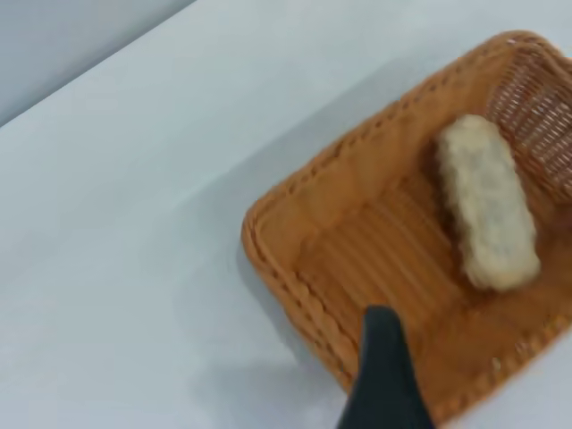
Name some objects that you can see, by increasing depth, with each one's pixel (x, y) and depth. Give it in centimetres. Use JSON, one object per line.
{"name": "beige fuzzy roll", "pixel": [486, 197], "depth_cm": 45.0}
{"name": "brown wicker basket", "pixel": [364, 223], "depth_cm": 48.2}

